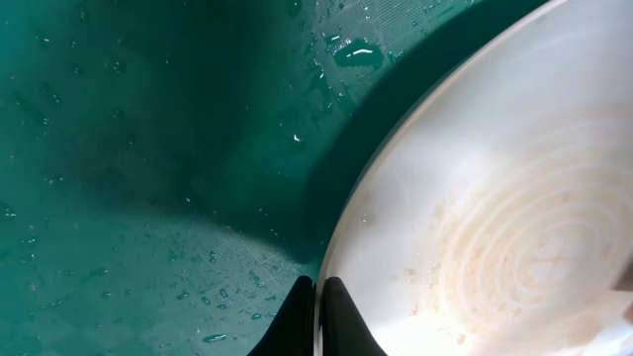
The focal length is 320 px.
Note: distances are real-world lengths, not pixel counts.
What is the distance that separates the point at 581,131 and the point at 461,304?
0.232 feet

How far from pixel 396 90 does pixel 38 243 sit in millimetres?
107

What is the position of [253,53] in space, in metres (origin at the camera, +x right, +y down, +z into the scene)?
(-0.016, -0.030, 0.077)

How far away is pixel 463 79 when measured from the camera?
8.8 centimetres

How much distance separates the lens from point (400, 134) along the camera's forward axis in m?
0.091

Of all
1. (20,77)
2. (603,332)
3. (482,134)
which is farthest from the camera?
(603,332)

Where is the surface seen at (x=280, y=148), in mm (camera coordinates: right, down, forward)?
(-10, -8, 88)

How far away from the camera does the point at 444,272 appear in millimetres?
112

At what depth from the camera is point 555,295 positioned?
12.5 cm

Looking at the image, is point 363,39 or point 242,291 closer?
point 363,39

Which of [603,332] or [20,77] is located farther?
[603,332]

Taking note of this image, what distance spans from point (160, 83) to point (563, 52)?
0.353 feet

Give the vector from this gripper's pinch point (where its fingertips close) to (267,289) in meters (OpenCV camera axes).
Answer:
(-0.016, 0.003, 0.012)

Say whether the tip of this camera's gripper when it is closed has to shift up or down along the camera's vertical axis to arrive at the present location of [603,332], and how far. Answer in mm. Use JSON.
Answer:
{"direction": "down", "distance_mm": 34}

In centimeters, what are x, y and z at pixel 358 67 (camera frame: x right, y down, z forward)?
(1.0, -2.9, 8.2)

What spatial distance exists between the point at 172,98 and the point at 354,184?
5.4cm

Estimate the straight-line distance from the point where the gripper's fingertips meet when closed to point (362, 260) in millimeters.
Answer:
20

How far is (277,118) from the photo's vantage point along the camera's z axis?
0.084 metres

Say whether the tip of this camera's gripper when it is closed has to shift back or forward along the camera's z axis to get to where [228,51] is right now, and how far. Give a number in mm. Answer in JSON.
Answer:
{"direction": "back", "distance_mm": 19}

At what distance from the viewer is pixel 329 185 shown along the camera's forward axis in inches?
3.74

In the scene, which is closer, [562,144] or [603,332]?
[562,144]

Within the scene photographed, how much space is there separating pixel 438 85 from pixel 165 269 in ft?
0.316

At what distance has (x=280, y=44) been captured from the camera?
0.253 feet

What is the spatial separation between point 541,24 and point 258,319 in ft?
0.409

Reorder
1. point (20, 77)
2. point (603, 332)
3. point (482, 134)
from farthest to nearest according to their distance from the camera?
1. point (603, 332)
2. point (482, 134)
3. point (20, 77)

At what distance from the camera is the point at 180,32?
0.073 metres

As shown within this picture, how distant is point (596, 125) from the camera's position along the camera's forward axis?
0.099m
